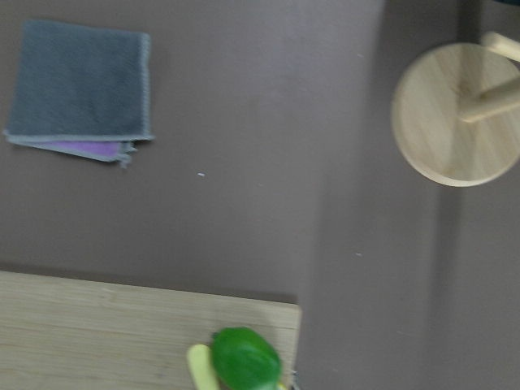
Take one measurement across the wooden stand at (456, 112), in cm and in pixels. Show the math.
Real span: about 14.4 cm
Endpoints: (456, 44), (456, 185)
Span in pixels = 185 - 44 = 141 px
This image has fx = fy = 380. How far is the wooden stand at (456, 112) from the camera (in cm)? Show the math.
Distance from the camera = focal length * real span / span in pixels = 380 * 14.4 / 141 = 38.8 cm
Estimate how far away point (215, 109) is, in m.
0.379
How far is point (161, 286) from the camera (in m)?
0.370
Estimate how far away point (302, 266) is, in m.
0.380
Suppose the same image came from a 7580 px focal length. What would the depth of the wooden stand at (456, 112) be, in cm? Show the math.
Distance from the camera = focal length * real span / span in pixels = 7580 * 14.4 / 141 = 774.1 cm
